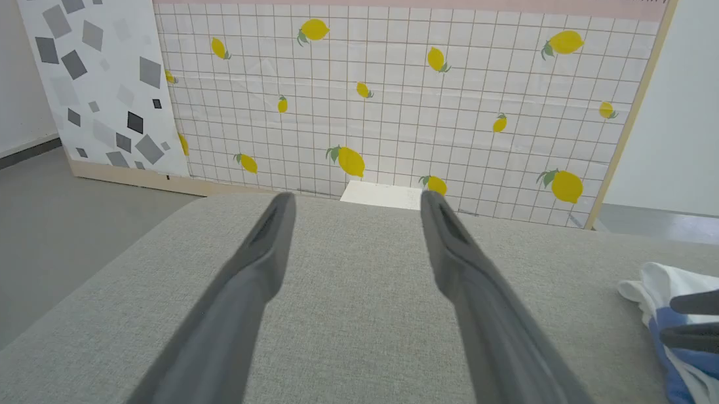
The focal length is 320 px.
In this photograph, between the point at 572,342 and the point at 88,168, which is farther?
the point at 88,168

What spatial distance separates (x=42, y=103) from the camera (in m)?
1.38

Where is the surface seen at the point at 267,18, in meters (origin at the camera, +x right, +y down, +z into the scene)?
(-0.246, -0.490, 0.814)

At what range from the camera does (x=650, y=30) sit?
0.69m

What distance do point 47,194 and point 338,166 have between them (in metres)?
1.16

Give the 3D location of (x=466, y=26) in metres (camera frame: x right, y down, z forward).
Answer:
(0.253, -0.418, 0.750)

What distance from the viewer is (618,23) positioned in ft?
2.28

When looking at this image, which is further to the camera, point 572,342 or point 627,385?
point 572,342

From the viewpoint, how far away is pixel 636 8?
2.210 feet

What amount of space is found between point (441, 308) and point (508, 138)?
709mm

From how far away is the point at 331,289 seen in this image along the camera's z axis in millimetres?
307

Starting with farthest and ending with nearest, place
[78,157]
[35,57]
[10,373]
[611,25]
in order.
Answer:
[78,157], [35,57], [611,25], [10,373]

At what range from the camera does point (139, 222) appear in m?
1.04

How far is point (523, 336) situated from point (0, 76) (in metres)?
2.02

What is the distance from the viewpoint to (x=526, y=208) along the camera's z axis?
0.95m

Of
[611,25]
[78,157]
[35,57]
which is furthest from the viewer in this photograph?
[78,157]

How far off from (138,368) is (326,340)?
0.451 ft

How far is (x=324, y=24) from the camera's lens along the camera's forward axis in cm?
79.9

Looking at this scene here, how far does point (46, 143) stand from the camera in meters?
1.45

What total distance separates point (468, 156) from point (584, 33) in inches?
15.01

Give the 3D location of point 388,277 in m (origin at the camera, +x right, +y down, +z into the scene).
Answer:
(0.028, 0.073, 0.321)

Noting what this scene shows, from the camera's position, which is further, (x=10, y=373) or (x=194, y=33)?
(x=194, y=33)

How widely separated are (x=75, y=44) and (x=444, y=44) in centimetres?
114.2
